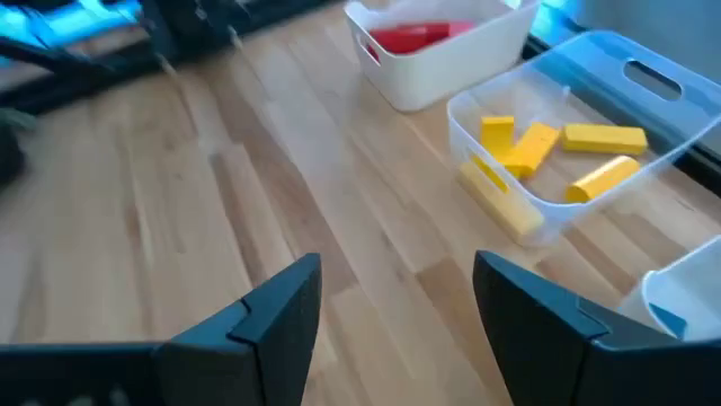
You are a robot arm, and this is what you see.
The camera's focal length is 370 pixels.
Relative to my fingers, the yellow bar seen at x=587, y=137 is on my right.
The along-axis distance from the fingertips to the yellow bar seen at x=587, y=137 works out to 266 mm.
